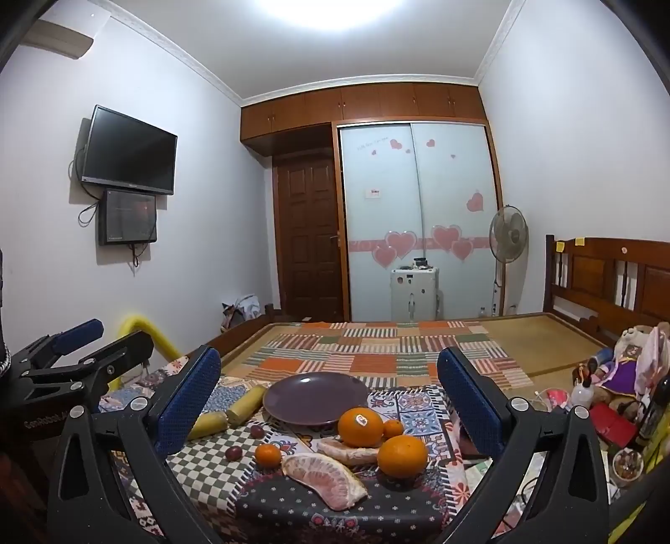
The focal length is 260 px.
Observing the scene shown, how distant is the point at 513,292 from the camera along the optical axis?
69.35 inches

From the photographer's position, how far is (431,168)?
6.766 ft

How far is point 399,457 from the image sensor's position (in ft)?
0.793

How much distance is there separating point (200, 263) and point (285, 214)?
4.759 feet

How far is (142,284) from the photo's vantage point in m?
1.254

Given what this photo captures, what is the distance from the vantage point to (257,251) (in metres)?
2.832

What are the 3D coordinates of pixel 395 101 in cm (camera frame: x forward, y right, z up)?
(201.0, 65.6, 170.2)

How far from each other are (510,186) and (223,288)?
8.779ft

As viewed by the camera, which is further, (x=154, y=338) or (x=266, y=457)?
(x=154, y=338)

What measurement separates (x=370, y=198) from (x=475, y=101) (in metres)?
1.580

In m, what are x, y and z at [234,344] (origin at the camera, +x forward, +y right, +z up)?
(1.201, -0.459, -0.329)

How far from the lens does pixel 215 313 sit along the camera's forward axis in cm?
200.5

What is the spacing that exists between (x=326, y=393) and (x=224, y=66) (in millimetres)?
2558

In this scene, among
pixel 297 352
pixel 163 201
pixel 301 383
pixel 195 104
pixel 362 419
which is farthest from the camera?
pixel 195 104

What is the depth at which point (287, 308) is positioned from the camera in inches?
125.33

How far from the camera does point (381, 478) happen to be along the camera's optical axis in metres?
0.250

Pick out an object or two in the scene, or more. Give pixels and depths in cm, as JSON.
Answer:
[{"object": "empty plate", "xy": [316, 398], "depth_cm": 46.1}]

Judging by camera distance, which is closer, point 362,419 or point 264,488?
point 264,488
